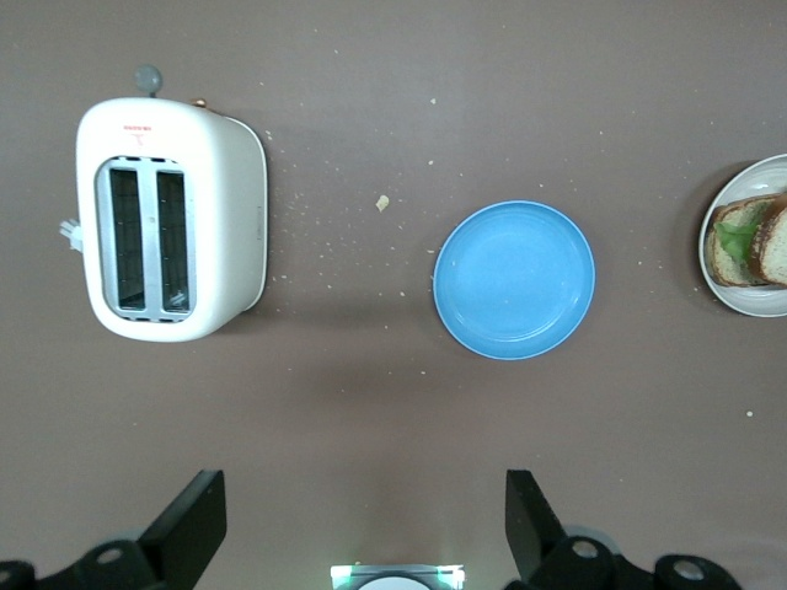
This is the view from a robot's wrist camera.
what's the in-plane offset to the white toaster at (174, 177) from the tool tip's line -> left 0.199 m / up 0.152 m
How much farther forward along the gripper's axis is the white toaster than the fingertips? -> approximately 0.293 m
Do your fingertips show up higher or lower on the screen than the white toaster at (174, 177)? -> lower
